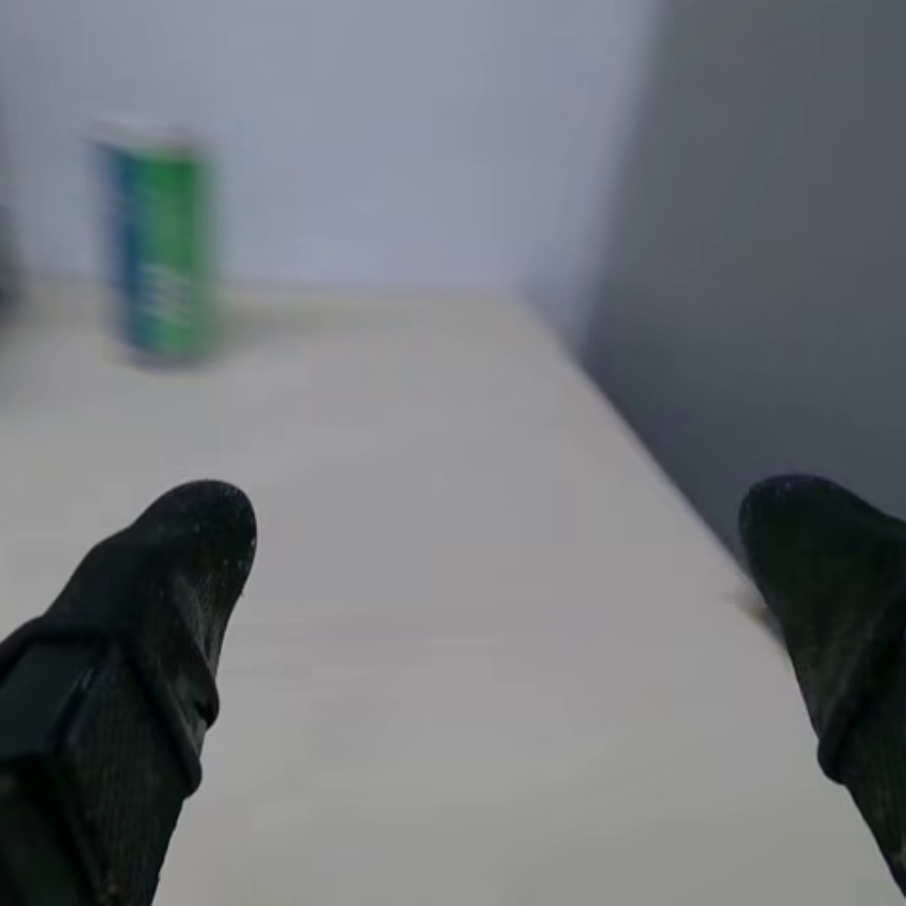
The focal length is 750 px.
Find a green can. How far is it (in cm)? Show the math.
Position in the image: (159, 246)
Edge pixels: (147, 133), (182, 364)
Size in the image = √((182 - 147)² + (364 - 133)²) = 234 px
Actual size ≈ 13.2 cm
Depth = focal length · actual size / size in the image = 750 · 13.2 / 234 = 42.3 cm
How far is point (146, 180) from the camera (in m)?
0.41
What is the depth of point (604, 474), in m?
0.44
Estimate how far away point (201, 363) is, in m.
0.49
